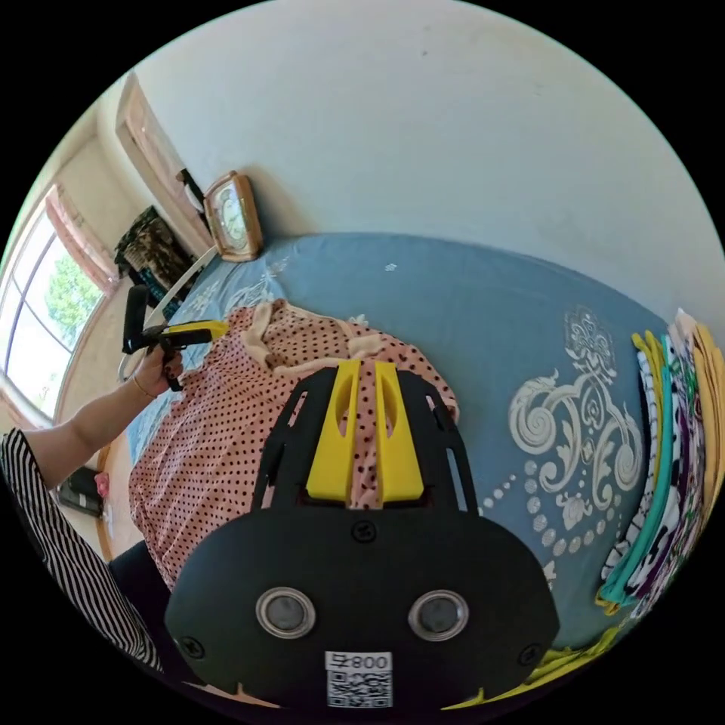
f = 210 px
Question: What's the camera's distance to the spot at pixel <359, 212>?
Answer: 42.1 centimeters

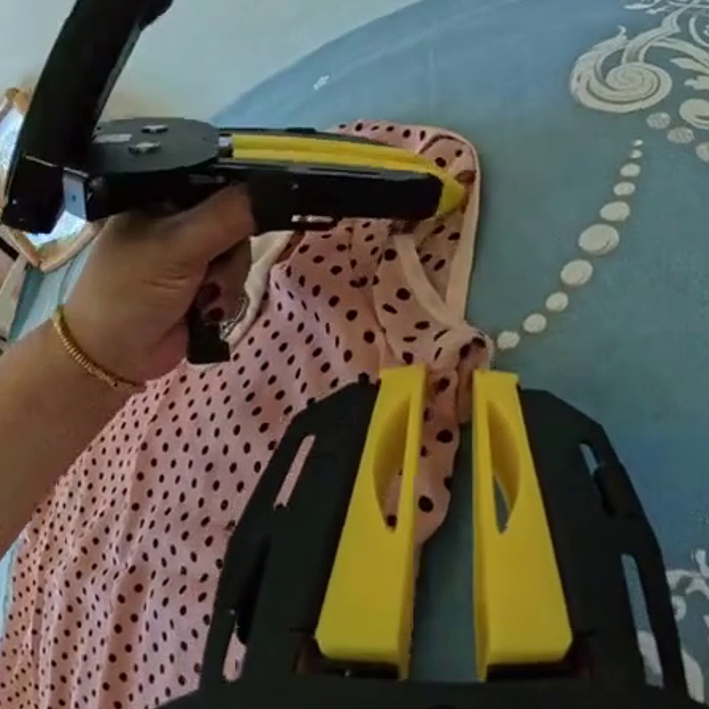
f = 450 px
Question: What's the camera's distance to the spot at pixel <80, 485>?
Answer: 36.5 centimeters

